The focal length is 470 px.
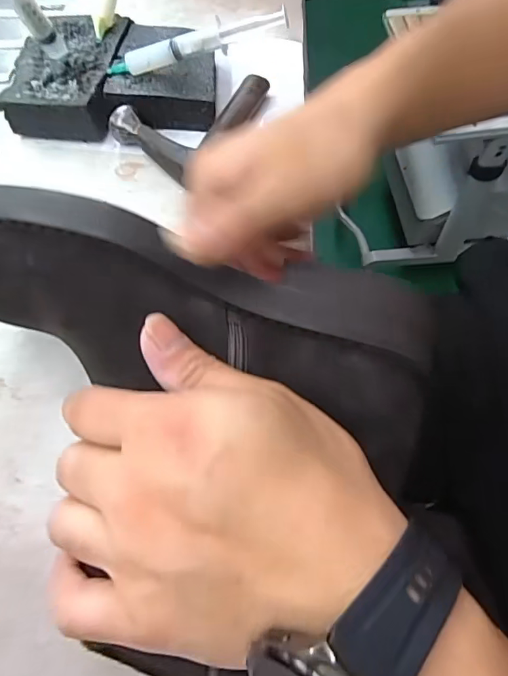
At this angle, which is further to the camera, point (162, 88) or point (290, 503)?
point (162, 88)

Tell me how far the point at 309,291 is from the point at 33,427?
0.180 m

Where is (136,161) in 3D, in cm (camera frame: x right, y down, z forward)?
(-9.4, -14.6, 37.3)

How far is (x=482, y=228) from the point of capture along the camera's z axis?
1.027m

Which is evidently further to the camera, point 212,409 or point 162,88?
point 162,88

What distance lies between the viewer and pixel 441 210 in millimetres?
972

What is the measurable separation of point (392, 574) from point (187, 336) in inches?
4.66

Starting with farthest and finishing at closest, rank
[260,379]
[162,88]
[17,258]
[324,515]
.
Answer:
[162,88], [17,258], [260,379], [324,515]

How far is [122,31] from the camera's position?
39.6cm

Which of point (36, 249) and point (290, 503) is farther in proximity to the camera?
point (36, 249)

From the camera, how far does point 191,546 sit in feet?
0.531

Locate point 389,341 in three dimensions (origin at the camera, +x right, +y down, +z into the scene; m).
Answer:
(0.065, 0.000, 0.220)

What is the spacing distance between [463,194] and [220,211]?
0.898 metres

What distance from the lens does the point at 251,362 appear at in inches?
8.47

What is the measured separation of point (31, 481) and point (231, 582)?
0.524 feet

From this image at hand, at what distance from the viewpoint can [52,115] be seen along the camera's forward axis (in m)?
0.365

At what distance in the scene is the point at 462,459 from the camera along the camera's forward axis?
36.4 centimetres

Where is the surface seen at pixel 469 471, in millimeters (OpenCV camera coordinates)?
(168, 101, 360)

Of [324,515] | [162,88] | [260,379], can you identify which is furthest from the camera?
[162,88]

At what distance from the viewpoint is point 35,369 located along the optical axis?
29.6 centimetres

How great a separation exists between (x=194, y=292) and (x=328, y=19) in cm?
194.6

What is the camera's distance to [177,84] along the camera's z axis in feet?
1.204

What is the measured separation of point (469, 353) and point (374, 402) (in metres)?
0.194
